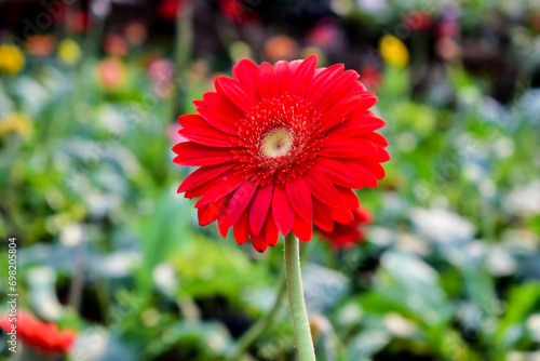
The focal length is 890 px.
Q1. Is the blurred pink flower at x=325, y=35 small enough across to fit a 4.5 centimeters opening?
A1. No

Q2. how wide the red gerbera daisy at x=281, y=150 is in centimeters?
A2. ~10.1 centimeters

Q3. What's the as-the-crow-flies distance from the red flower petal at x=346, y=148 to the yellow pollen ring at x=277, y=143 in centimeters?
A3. ~4.6 centimeters

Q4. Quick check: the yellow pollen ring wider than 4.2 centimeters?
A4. No

